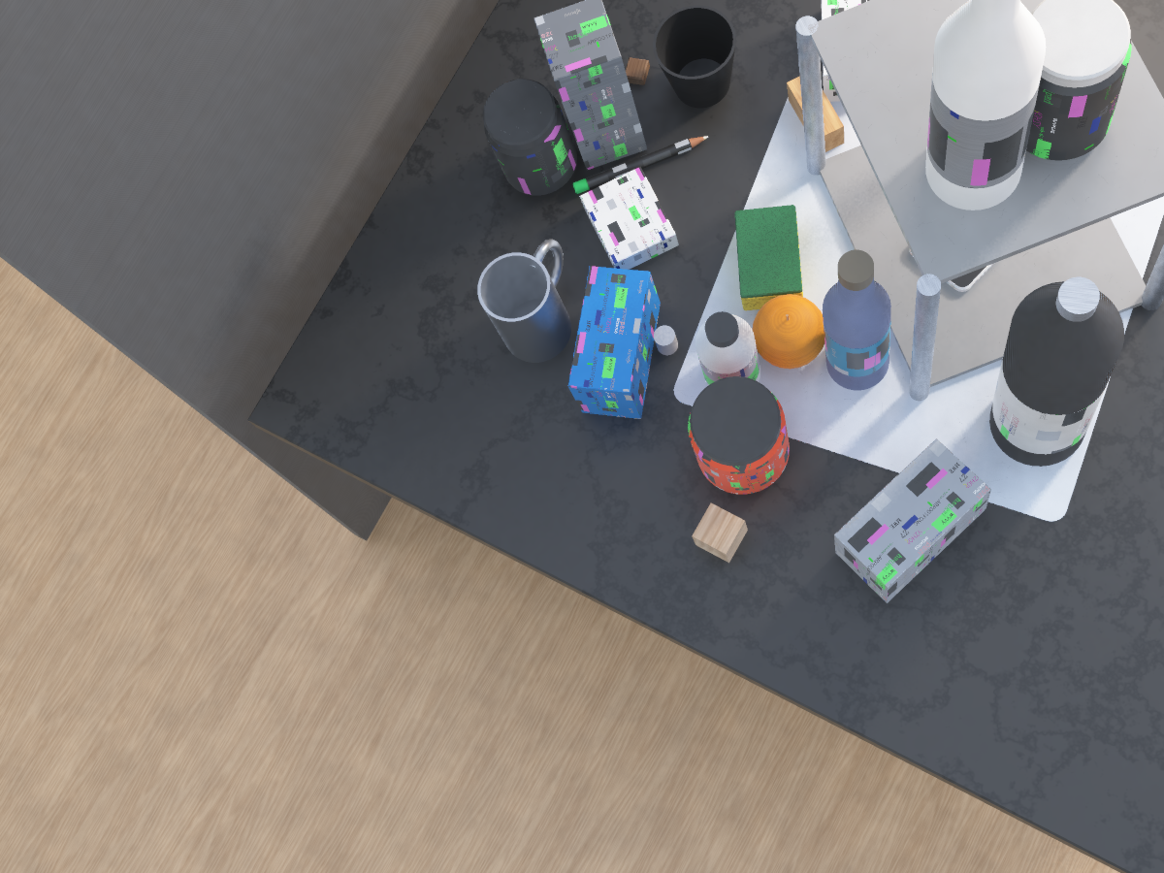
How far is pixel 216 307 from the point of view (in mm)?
1625

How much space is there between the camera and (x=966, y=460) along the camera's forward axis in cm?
149.7

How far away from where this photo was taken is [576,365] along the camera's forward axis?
4.935 feet

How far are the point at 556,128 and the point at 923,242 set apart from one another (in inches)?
17.12

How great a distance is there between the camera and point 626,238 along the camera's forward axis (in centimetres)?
159.3

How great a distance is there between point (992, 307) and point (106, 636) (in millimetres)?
1356

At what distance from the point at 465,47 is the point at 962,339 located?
703 mm

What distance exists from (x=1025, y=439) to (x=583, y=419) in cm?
42.1

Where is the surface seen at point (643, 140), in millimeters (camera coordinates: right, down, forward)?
(63, -301, 1629)

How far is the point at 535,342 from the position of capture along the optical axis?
1550mm

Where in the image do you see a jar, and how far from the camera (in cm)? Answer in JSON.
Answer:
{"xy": [530, 137], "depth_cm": 154.8}

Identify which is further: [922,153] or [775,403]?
[775,403]

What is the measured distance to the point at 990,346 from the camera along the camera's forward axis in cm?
151.6

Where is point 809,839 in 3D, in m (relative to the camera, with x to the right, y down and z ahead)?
(0.287, 0.508, 2.021)

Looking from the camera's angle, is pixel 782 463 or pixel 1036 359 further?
pixel 782 463

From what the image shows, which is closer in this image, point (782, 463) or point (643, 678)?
point (782, 463)

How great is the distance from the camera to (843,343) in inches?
56.01

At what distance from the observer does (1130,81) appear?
1297 mm
